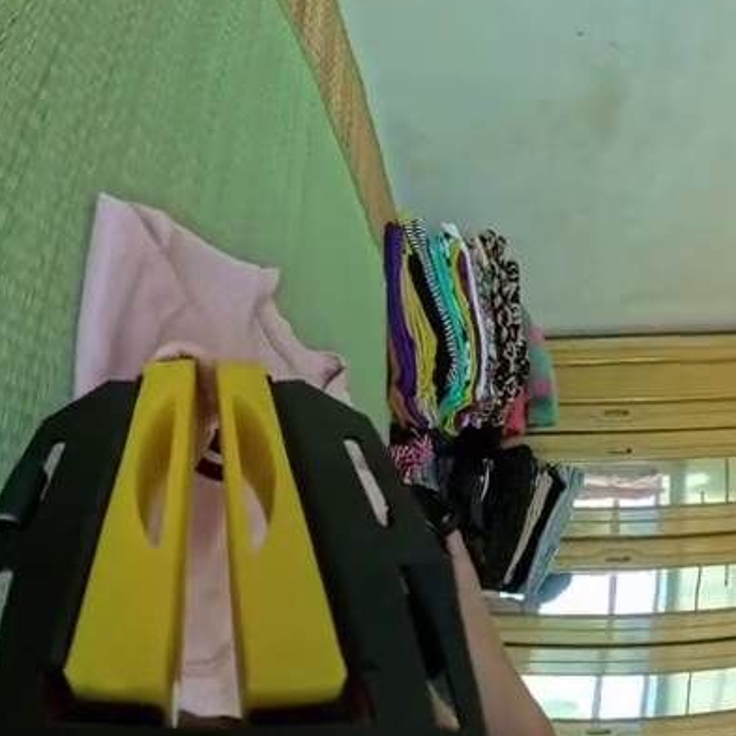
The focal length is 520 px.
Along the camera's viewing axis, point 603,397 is 9.7 feet out.
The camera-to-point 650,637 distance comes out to 8.3 feet.
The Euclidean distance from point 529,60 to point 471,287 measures 2.3 feet.
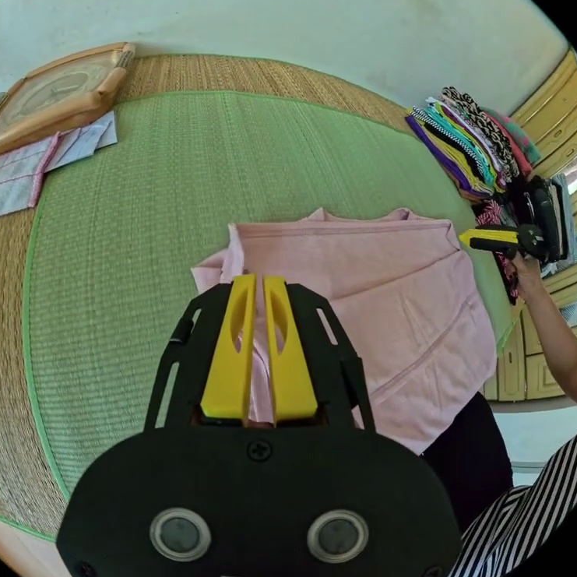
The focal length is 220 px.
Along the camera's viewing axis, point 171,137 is 1.3 feet out.
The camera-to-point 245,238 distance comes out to 1.3 feet.
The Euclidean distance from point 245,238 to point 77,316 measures 1.1 feet.
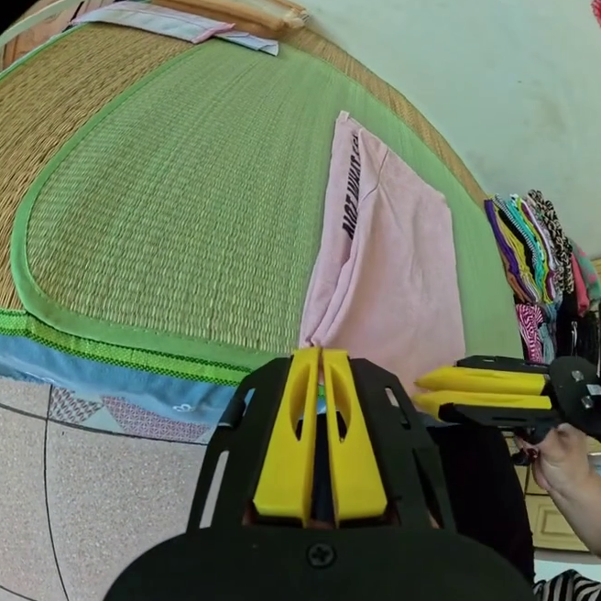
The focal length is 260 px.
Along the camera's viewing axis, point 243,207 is 1.2 feet out.
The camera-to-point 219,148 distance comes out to 1.2 feet.
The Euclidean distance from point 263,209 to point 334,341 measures 0.7 feet.
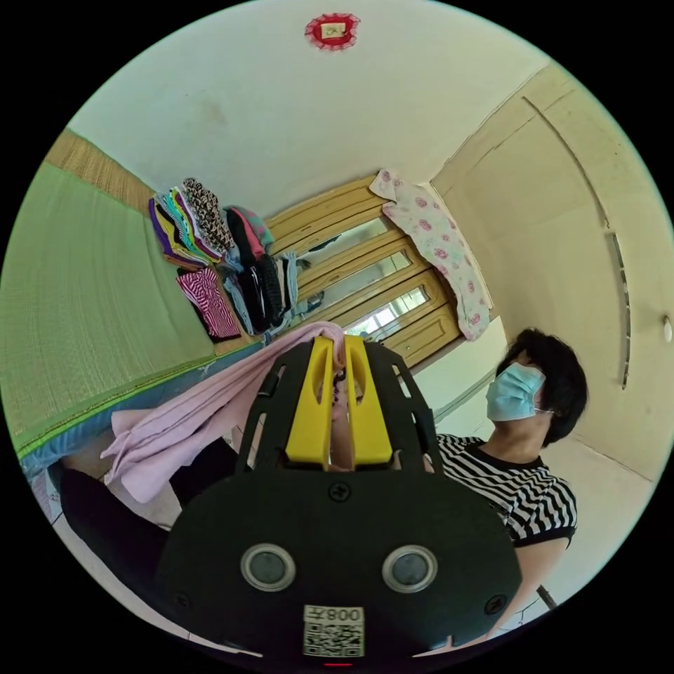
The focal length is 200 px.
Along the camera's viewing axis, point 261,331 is 5.6 feet out.
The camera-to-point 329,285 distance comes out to 7.4 feet.
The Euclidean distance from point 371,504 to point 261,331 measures 6.0 feet.
